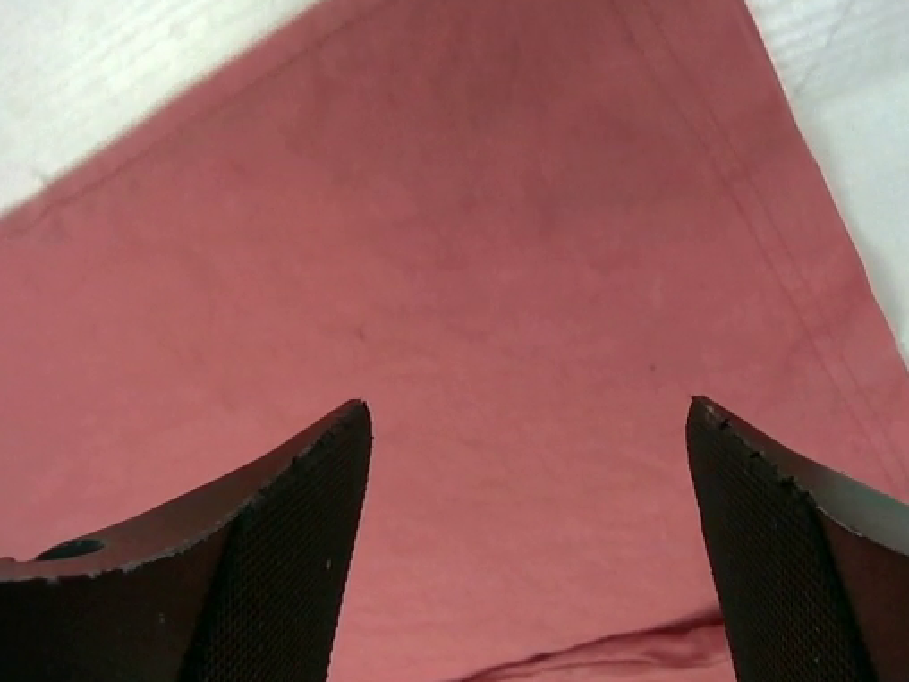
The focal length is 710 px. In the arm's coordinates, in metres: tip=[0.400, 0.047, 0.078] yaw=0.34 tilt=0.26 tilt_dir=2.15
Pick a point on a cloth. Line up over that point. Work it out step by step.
Cloth: pixel (505, 199)
Spot straight below the gripper: (547, 242)
Offset right in the image ≈ -0.012 m
Offset up in the image ≈ 0.014 m
Image right, in the arm's axes = (cos(yaw), sin(yaw)) = (cos(0.34), sin(0.34)) = (0.943, 0.333)
Image up, in the arm's axes = (-sin(yaw), cos(yaw)) = (-0.333, 0.943)
Move = offset right * image right + offset up * image up = -0.012 * (0.943, 0.333) + 0.014 * (-0.333, 0.943) = (-0.016, 0.009) m
New position = tip + move = (0.400, 0.047) + (-0.016, 0.009) = (0.384, 0.056) m
Distance to move = sqrt((-0.016)^2 + 0.009^2) = 0.018 m
Lined up before moving (within 0.02 m)? 0.018 < 0.02, so yes
